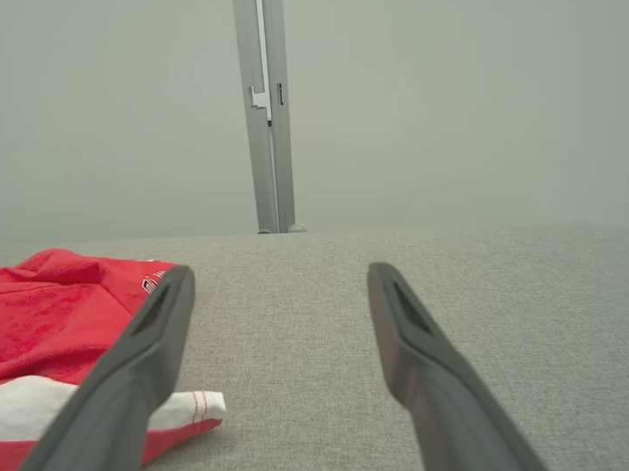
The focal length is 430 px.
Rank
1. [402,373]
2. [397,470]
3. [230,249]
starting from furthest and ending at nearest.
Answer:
1. [230,249]
2. [397,470]
3. [402,373]

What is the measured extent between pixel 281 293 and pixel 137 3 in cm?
51.7

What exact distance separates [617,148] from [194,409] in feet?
2.38

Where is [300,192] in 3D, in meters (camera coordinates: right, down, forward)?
(-0.025, -0.069, 0.712)

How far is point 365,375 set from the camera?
0.926 ft

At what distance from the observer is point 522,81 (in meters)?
0.65

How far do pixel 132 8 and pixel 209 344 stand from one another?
21.69 inches

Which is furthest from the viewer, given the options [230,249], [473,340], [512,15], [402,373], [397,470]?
[512,15]

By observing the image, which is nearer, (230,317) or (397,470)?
(397,470)

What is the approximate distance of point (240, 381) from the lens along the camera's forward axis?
0.28 m

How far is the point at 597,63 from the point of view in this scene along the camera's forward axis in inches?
25.39

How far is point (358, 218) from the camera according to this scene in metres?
0.73

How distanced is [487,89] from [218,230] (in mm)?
467

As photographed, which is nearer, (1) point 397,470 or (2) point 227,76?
(1) point 397,470

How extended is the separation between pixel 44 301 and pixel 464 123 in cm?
60.9

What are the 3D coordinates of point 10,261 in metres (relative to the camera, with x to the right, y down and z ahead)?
(-0.330, 0.028, 0.432)

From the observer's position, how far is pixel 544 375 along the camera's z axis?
0.29m

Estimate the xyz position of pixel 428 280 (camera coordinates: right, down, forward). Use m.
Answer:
(0.096, 0.039, 0.384)

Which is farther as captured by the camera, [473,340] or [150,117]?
[150,117]

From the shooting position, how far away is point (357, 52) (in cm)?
64.0

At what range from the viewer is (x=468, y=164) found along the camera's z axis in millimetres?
697

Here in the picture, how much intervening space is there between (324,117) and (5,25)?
514 mm

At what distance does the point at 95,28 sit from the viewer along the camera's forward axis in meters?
0.62
